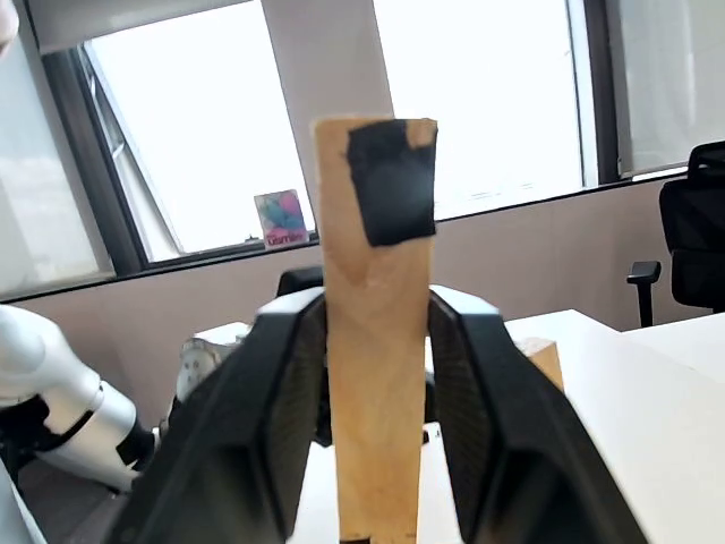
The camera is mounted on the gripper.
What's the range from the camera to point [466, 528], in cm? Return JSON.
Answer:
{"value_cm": 7.0}
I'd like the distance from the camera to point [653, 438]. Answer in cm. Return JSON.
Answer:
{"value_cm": 42.1}
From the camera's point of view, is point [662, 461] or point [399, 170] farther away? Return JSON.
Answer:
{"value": "point [662, 461]"}
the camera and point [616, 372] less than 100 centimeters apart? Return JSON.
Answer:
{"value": true}
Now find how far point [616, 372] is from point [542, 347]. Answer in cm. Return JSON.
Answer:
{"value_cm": 50.6}
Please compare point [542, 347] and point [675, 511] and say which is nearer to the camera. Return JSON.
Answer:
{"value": "point [542, 347]"}
